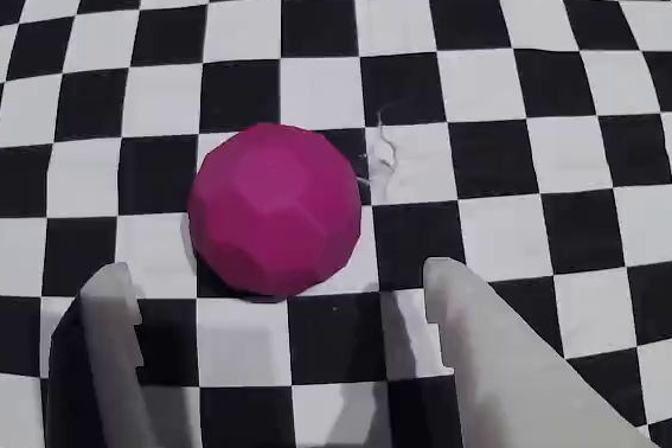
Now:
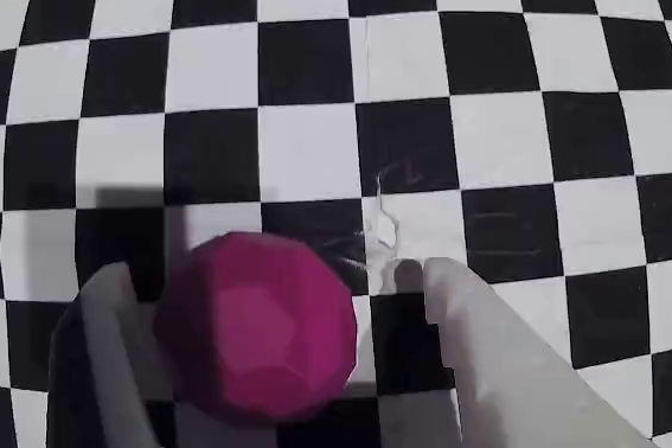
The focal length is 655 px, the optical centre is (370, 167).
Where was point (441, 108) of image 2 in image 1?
[430, 60]
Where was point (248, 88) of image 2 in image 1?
[272, 45]
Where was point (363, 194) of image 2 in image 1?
[366, 125]
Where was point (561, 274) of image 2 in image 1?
[536, 192]
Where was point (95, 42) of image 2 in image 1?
[144, 11]
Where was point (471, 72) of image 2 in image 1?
[454, 34]
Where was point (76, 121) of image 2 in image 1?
[126, 69]
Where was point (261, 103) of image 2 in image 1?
[283, 56]
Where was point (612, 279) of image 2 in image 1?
[582, 198]
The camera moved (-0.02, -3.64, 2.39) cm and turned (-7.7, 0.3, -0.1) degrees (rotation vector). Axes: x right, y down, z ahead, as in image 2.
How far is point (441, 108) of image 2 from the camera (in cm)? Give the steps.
In image 1: (430, 60)
Lens distortion: small
With the camera's turn undone = (430, 60) rotated by (7.7, -0.3, 0.1) degrees = (429, -33)
Shift in y = -33 - 108 = -141 px
Pixels from centre = -33 - 167 = -200 px
Depth = (focal length * move down - pixels from centre * move ahead) / shift = (655 * (-3.64) - (-200) * 2.39) / (-141) = (-2384.2 - (-478)) / (-141) = -1906.2 / (-141) = 13.5 cm
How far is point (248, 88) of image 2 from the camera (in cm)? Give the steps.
In image 1: (272, 45)
Lens distortion: small
With the camera's turn undone = (272, 45) rotated by (7.7, -0.3, 0.1) degrees = (265, -49)
Shift in y = -49 - 88 = -137 px
Pixels from centre = -49 - 167 = -216 px
Depth = (focal length * move down - pixels from centre * move ahead) / shift = (655 * (-3.64) - (-216) * 2.39) / (-137) = (-2384.2 - (-516.24)) / (-137) = -1867.96 / (-137) = 13.6 cm
